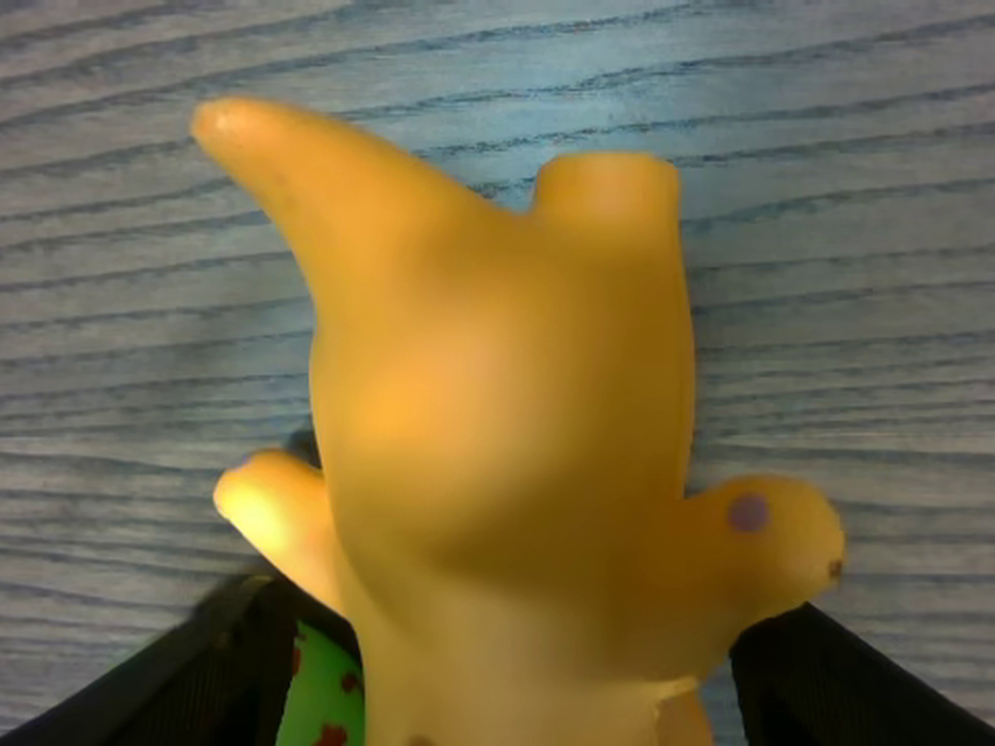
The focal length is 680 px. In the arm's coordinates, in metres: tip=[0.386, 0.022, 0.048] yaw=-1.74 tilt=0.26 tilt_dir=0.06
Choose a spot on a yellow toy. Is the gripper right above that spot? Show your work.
Yellow toy: at (508, 415)
Where the gripper would land: (500, 617)
Offset right in the picture ≈ 0.001 m
Offset up in the picture ≈ 0.032 m
Picture right, in the arm's axes = (cos(yaw), sin(yaw)) = (cos(-1.74), sin(-1.74)) = (-0.168, -0.986)
Picture up, in the arm's axes = (-sin(yaw), cos(yaw)) = (0.986, -0.168)
Move = offset right × picture right + offset up × picture up = 0.001 × (-0.168, -0.986) + 0.032 × (0.986, -0.168) = (0.031, -0.006) m
Target = tip + move = (0.386, 0.022) + (0.031, -0.006) = (0.417, 0.016) m
Length of the move = √(0.031² + (-0.006)²) = 0.032 m
Lined up (within 0.02 m)? 0.032 ≥ 0.02, so no
